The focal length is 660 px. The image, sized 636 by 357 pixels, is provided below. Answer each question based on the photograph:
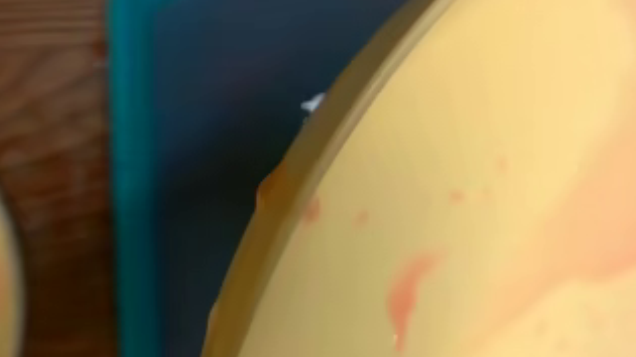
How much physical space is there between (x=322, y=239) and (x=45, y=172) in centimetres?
19.2

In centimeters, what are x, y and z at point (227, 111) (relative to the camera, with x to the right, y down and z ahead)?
(-3.8, -2.7, 26.8)

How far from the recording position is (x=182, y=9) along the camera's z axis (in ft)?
0.876

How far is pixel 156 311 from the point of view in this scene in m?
0.257

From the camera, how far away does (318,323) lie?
0.099m

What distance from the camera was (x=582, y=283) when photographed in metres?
0.132

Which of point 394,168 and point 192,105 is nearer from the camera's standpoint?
point 394,168

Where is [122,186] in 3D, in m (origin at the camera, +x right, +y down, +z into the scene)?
(-0.077, 0.003, 0.248)

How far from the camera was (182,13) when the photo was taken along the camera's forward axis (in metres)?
0.267

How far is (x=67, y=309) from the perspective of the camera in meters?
0.252

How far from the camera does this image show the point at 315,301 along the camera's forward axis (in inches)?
3.85

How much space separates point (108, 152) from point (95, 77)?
0.102 ft

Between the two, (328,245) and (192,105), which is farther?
(192,105)

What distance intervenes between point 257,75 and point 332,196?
0.601ft

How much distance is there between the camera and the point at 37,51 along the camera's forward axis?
255 millimetres

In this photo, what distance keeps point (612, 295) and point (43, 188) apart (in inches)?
8.03

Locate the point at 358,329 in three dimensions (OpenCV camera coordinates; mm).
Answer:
(6, 24, 104)

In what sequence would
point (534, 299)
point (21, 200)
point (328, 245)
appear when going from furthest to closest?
point (21, 200) > point (534, 299) > point (328, 245)

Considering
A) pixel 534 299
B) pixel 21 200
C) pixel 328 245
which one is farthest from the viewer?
pixel 21 200

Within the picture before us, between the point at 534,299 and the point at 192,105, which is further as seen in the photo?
the point at 192,105

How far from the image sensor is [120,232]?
247 mm

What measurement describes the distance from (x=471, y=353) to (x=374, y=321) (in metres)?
0.024

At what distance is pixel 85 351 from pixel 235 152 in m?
0.102
